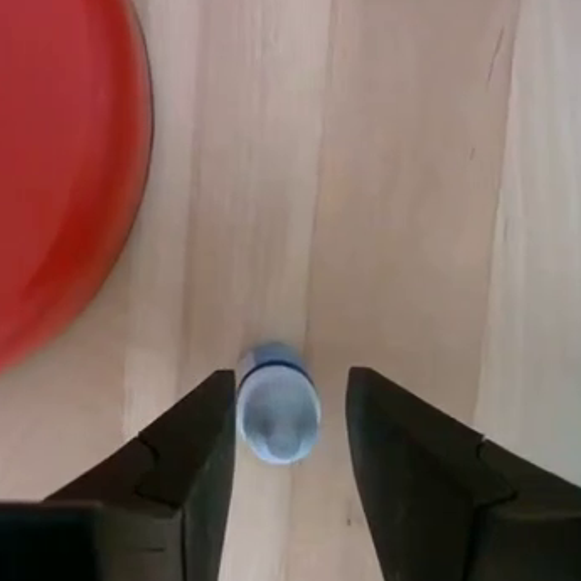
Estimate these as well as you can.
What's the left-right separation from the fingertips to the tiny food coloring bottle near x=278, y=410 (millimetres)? Left: 4 mm
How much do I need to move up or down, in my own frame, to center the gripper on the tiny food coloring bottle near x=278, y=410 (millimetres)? Down: 4 mm
